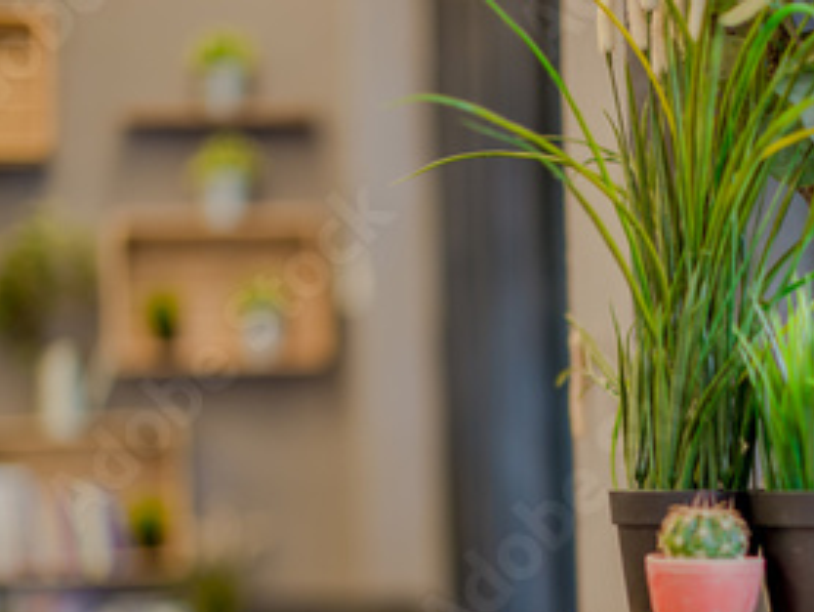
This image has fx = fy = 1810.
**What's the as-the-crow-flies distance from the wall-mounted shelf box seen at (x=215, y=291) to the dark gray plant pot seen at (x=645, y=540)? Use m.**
2.59 metres

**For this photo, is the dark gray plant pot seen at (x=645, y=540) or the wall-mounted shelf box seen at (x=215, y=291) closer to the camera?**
The dark gray plant pot

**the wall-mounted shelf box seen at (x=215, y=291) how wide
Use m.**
0.47 metres

